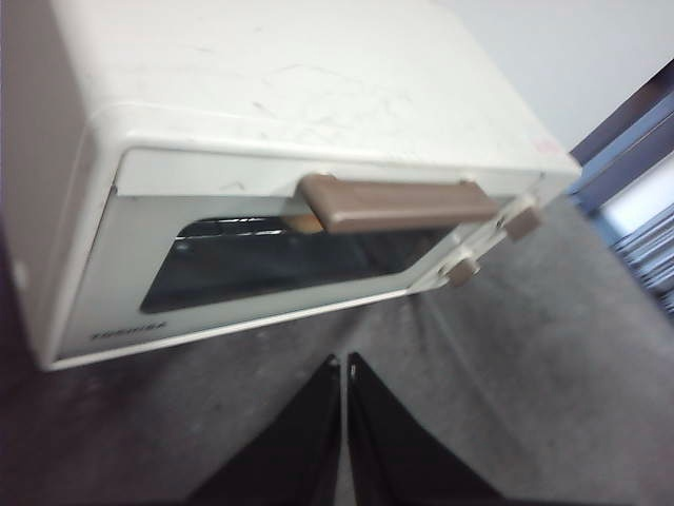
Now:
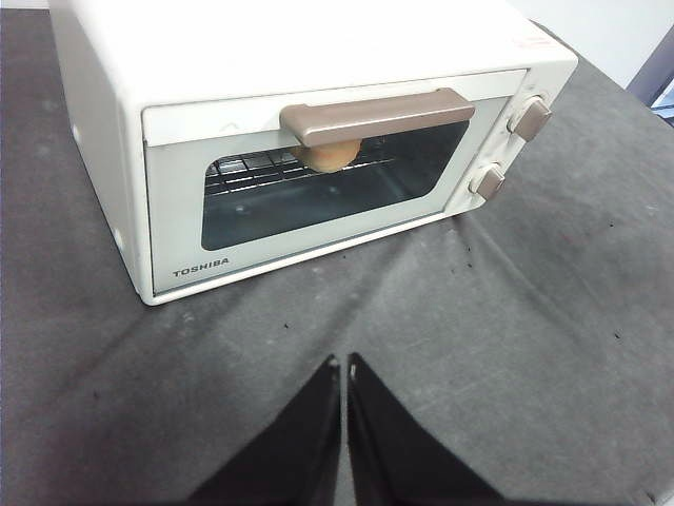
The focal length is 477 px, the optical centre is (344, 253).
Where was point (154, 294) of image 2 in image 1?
[55, 359]
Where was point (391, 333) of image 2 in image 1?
hidden
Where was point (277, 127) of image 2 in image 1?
[290, 194]
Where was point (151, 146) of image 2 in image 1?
[120, 194]
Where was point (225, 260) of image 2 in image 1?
[162, 325]
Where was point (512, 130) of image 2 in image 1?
[501, 225]
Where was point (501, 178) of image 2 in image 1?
[476, 268]
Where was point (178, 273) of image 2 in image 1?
[97, 337]
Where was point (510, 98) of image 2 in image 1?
[513, 197]
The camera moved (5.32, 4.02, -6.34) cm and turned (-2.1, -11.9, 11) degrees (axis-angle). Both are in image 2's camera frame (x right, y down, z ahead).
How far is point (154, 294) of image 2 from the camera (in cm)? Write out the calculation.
In image 1: (55, 359)
Lens distortion: small
Corrected for the turn = (55, 359) rotated by (2.1, 11.9, -11) degrees = (199, 371)
Shift in y = 371 - 294 = 77 px
Pixels from centre = 371 - 253 = 118 px
Depth = (focal length * move down - pixels from centre * move ahead) / shift = (477 * 4.02 - 118 * (-6.34)) / 77 = (1917.54 - (-748.12)) / 77 = 2665.66 / 77 = 34.6 cm
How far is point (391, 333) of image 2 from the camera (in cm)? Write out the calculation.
In image 1: hidden, so can't triangulate
Depth ≈ 42.7 cm
